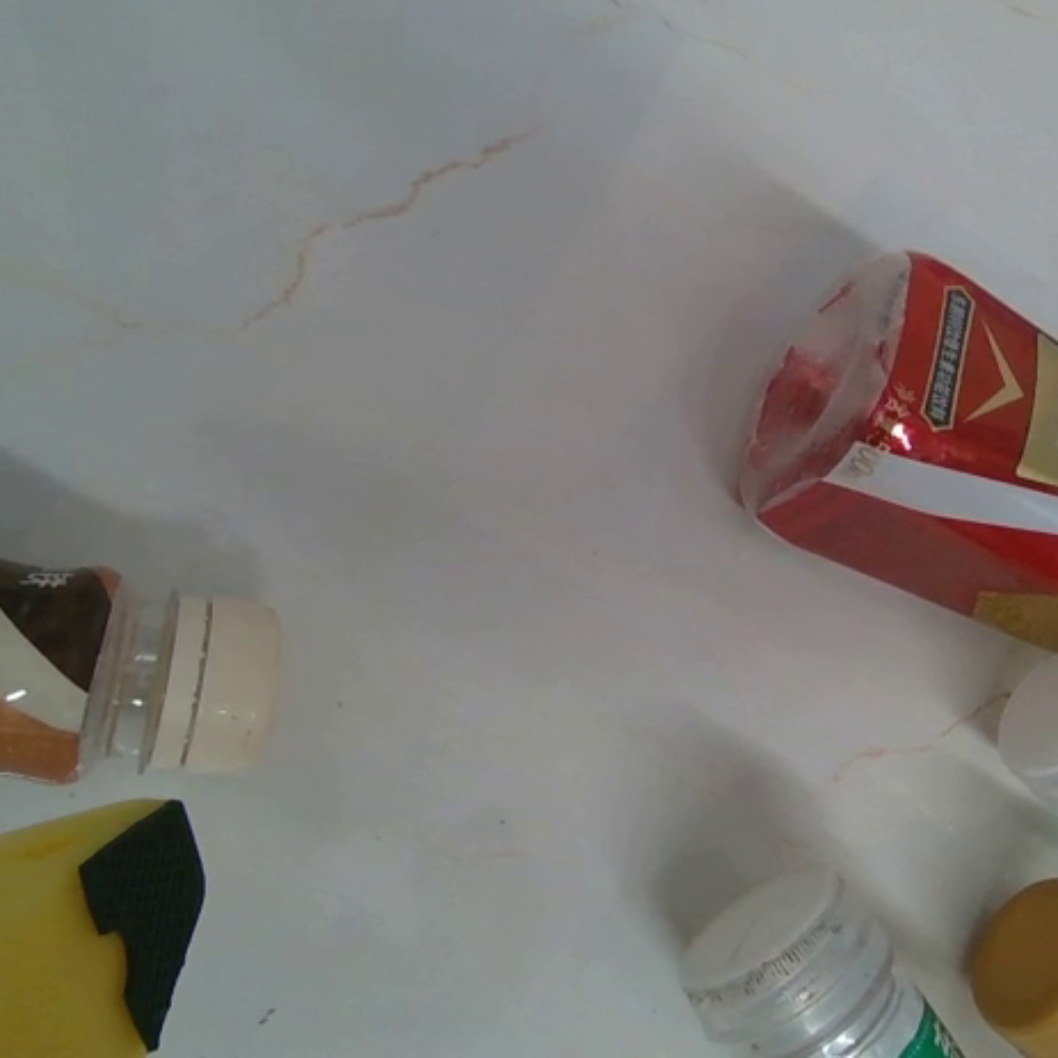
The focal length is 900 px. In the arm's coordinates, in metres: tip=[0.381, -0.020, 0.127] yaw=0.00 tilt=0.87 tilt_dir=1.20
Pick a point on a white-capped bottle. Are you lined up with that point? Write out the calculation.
White-capped bottle: pixel (789, 976)
Spot straight below the gripper: (437, 838)
Offset right in the picture ≈ 0.058 m
Offset up in the picture ≈ -0.025 m
Picture right, in the arm's axes = (cos(yaw), sin(yaw)) = (cos(0.00), sin(0.00)) = (1.000, 0.000)
Picture up, in the arm's axes = (-sin(yaw), cos(yaw)) = (0.000, 1.000)
Move = offset right × picture right + offset up × picture up = 0.058 × (1.000, 0.000) + (-0.025) × (0.000, 1.000) = (0.058, -0.025) m
Goal = tip + move = (0.381, -0.020) + (0.058, -0.025) = (0.439, -0.045) m
Length of the move = √(0.058² + (-0.025)²) = 0.063 m
Lined up (within 0.02 m)? 0.063 ≥ 0.02, so no
